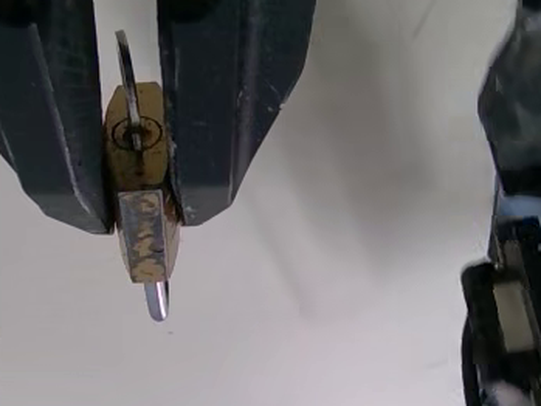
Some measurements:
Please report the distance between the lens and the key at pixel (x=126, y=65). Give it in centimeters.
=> Approx. 10.3cm.
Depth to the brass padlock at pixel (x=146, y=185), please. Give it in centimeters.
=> Approx. 8.8cm.
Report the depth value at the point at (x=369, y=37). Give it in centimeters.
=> Approx. 25.1cm.
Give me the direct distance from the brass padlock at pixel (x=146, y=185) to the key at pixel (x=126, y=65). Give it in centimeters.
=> Approx. 2.6cm.
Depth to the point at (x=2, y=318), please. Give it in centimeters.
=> Approx. 25.9cm.
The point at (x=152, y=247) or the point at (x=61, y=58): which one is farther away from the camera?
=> The point at (x=152, y=247).
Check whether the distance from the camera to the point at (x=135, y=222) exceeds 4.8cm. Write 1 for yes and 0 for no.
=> 1
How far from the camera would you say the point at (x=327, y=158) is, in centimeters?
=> Approx. 28.7cm.
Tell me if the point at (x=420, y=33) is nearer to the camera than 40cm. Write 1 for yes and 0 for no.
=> 1
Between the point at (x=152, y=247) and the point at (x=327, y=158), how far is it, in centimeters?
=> Approx. 19.7cm.
